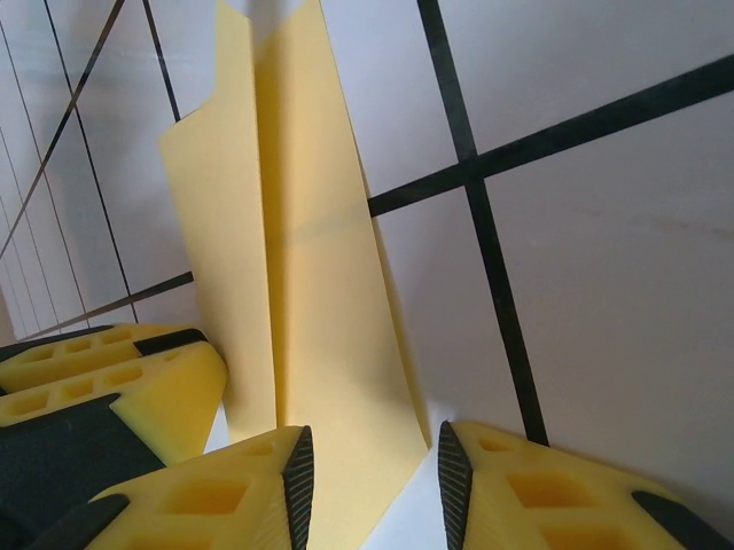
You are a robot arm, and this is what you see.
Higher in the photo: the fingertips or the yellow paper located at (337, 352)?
the yellow paper located at (337, 352)
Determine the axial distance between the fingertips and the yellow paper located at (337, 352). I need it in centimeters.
2.6
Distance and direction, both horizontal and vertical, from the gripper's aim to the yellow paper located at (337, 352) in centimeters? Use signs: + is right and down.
(-0.9, -0.5)
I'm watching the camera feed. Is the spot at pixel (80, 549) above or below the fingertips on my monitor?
below
